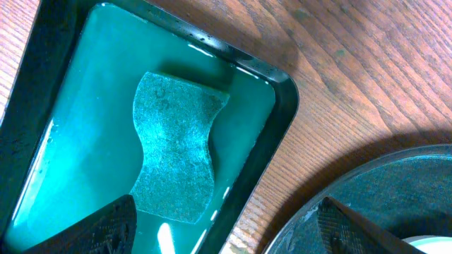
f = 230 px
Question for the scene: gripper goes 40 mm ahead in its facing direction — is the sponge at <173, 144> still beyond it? Yes.
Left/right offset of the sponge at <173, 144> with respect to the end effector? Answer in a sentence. The horizontal offset in the image from the tool tip to the sponge at <173, 144> is 4.2 cm left.
